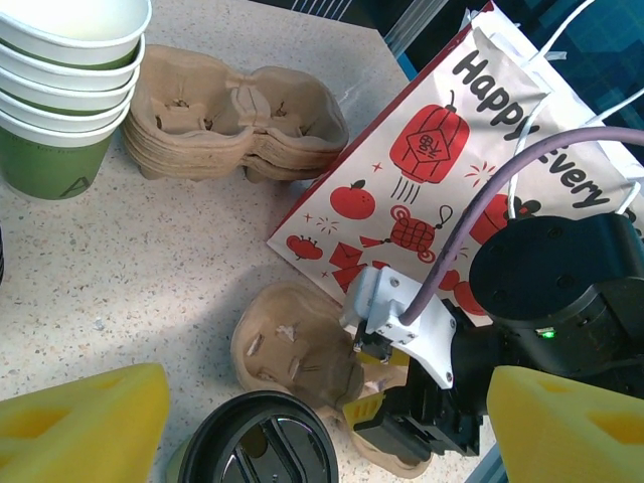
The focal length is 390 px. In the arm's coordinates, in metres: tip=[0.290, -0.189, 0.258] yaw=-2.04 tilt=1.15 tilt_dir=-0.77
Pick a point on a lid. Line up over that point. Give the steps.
Lid: pixel (265, 437)
Going straight down, the gripper lands at: (131, 457)
Offset right in the image ≈ 0.045 m
Offset up in the image ≈ 0.005 m
Image right, in the arm's axes = (cos(yaw), sin(yaw)) = (cos(-2.04), sin(-2.04)) = (-0.452, -0.892)
Image up, in the arm's axes = (-sin(yaw), cos(yaw)) = (0.892, -0.452)
Move = offset right × image right + offset up × image up = 0.045 × (-0.452, -0.892) + 0.005 × (0.892, -0.452) = (-0.016, -0.042) m
Target = tip + move = (0.290, -0.189) + (-0.016, -0.042) = (0.274, -0.231) m
Length of the move = √((-0.016)² + (-0.042)²) = 0.045 m
Already lined up (within 0.02 m)? 0.045 ≥ 0.02, so no
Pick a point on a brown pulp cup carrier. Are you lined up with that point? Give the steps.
Brown pulp cup carrier: pixel (204, 120)
Going straight down, the gripper lands at: (131, 457)
Offset right in the image ≈ -0.019 m (measured parallel to the ground, though from here the point appears right of the landing spot)
Offset up in the image ≈ 0.280 m
Image right, in the arm's axes = (cos(yaw), sin(yaw)) = (cos(-2.04), sin(-2.04)) = (-0.452, -0.892)
Image up, in the arm's axes = (-sin(yaw), cos(yaw)) = (0.892, -0.452)
Move = offset right × image right + offset up × image up = -0.019 × (-0.452, -0.892) + 0.280 × (0.892, -0.452) = (0.258, -0.110) m
Target = tip + move = (0.290, -0.189) + (0.258, -0.110) = (0.548, -0.299) m
Length of the move = √(0.258² + (-0.110)²) = 0.280 m
Lined up (within 0.02 m)? 0.280 ≥ 0.02, so no
